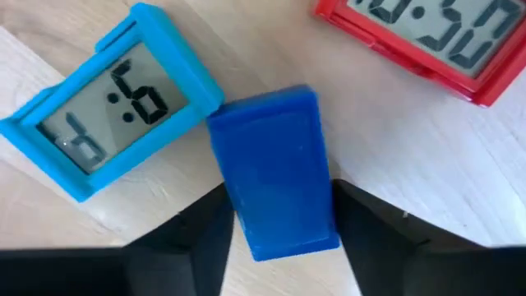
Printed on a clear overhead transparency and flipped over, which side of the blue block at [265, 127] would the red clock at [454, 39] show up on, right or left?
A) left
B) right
A
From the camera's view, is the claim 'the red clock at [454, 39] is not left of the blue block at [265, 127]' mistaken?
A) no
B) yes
A
